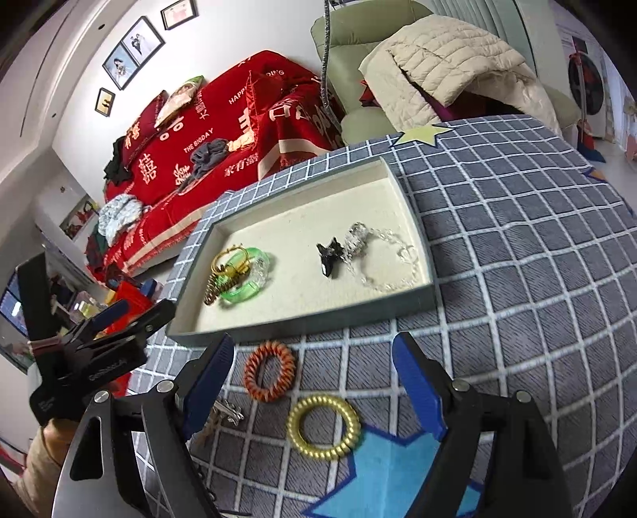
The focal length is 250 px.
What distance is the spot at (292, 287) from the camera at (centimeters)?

25.2

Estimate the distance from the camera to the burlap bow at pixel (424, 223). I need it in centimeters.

No burlap bow visible.

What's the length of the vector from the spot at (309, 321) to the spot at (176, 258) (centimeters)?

186.5

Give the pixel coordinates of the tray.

(303, 319)

